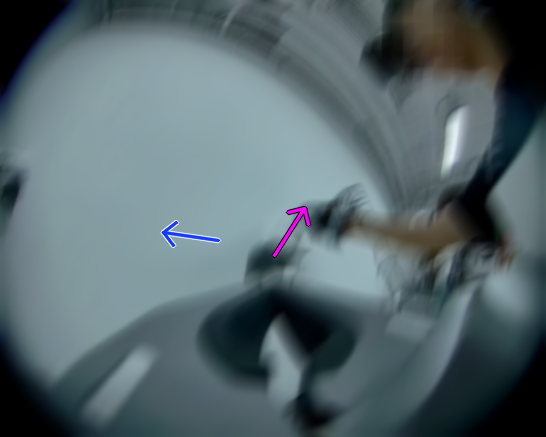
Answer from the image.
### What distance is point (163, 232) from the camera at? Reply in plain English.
In camera coordinates, point (163, 232) has a depth of 29.3 centimetres.

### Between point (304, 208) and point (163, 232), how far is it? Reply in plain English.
The real-world distance between point (163, 232) and point (304, 208) is approximately 40.9 centimetres.

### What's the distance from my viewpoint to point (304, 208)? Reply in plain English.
From the look of it, point (304, 208) is 39.3 centimetres from the camera.

